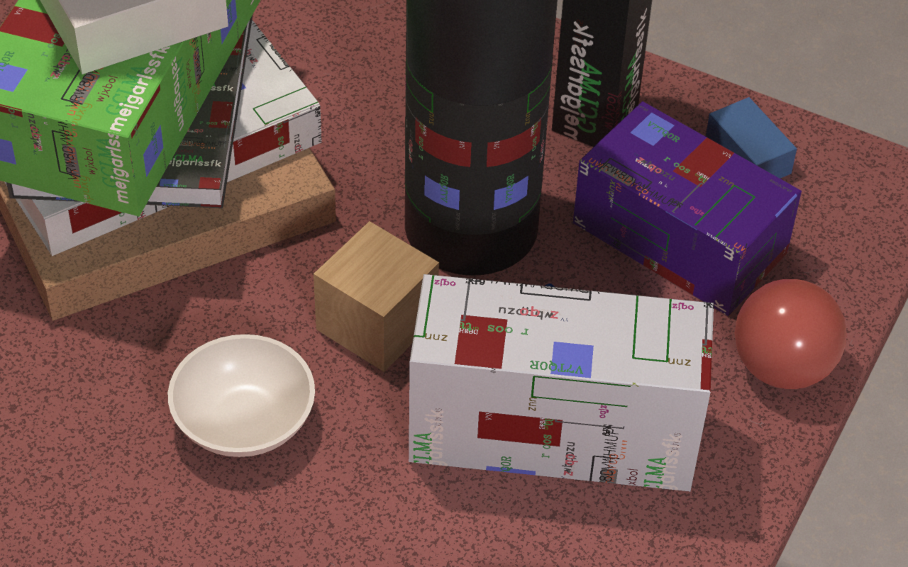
Tell me if the ball would slide into a 3 centimetres opening without touching the sides. Yes or no?
Answer: No
How do the box seen at x=559, y=382 and the block seen at x=752, y=137 compare in size? Which is bigger? Reply in plain English.
Answer: Between the block seen at x=752, y=137 and the box seen at x=559, y=382, the bigger item is the box.
Estimate the distance from the camera to the bowl. In cm, please. Reply in plain English.
Answer: From where the picture was taken, the bowl is about 123 centimetres away.
If I'm looking through this camera, how far away is the ball? In cm, please. Reply in plain English.
Answer: The depth of the ball is 120 centimetres.
Determine whether the bowl is wider than 10 centimetres. Yes or no?
Answer: No
